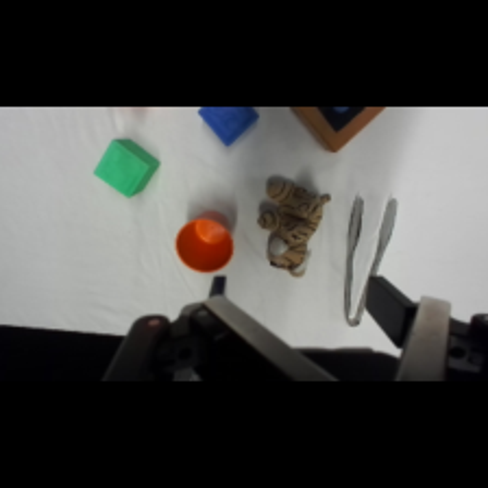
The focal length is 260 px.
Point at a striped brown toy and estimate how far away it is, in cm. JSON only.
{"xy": [293, 221], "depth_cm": 38.6}
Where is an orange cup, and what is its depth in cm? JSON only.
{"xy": [203, 245], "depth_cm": 43.7}
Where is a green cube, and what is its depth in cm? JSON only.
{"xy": [127, 166], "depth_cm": 35.9}
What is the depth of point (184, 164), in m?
0.41
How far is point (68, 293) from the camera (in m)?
0.49
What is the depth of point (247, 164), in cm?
40.3
